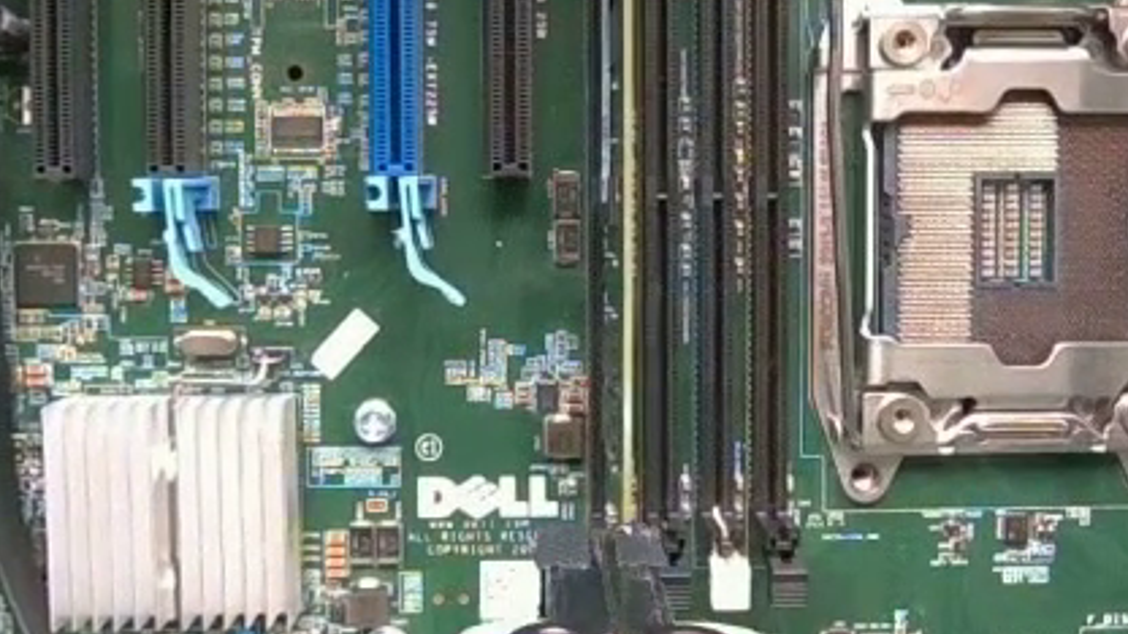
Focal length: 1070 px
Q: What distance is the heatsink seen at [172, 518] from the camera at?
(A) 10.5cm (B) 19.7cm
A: B
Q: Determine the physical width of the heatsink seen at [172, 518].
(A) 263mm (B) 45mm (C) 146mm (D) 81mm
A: B
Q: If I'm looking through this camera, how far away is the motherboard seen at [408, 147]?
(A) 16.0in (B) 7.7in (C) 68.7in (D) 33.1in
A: B
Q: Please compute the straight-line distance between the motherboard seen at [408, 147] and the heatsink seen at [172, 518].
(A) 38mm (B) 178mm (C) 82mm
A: C
